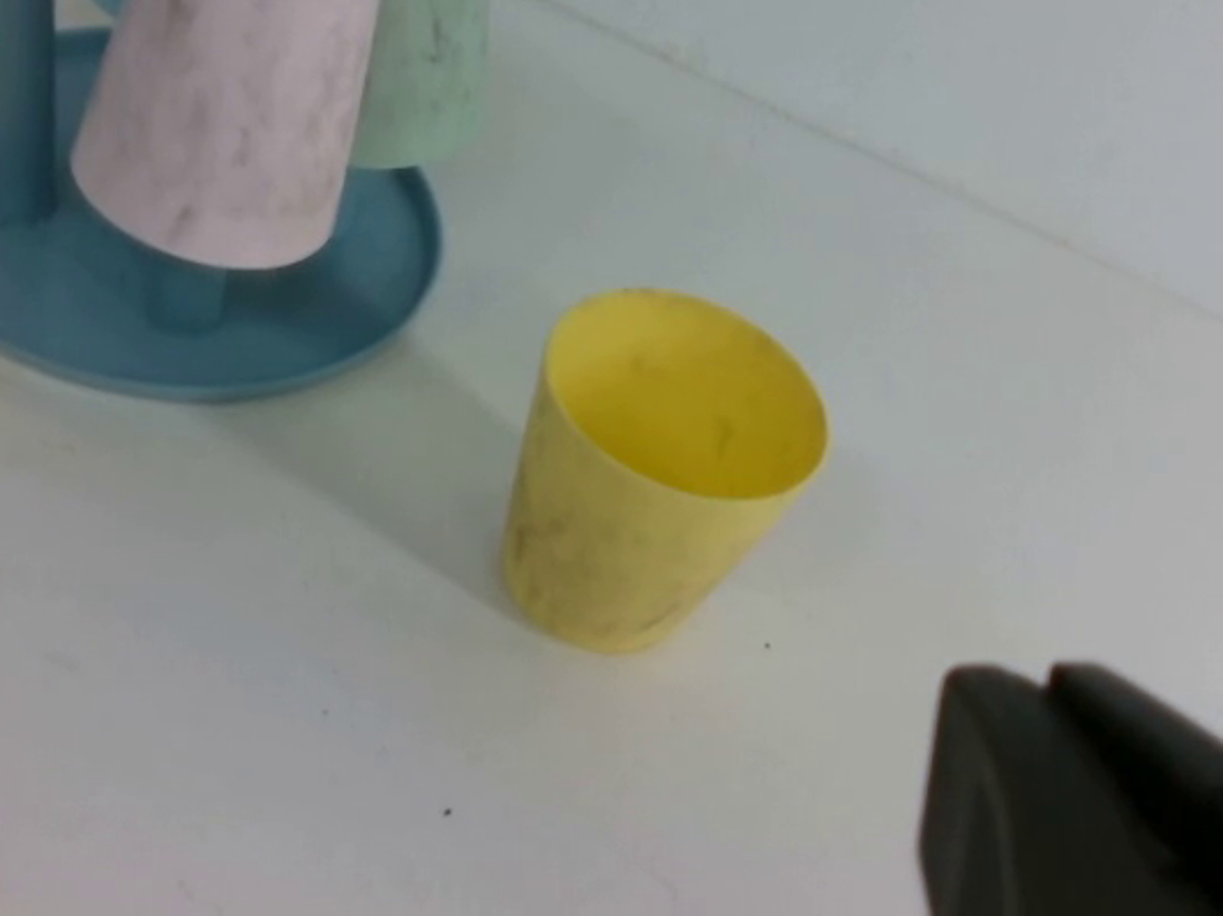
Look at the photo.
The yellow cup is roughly 0.069 m across.
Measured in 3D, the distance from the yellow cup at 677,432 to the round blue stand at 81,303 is 0.193 m.
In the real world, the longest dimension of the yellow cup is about 0.102 m.
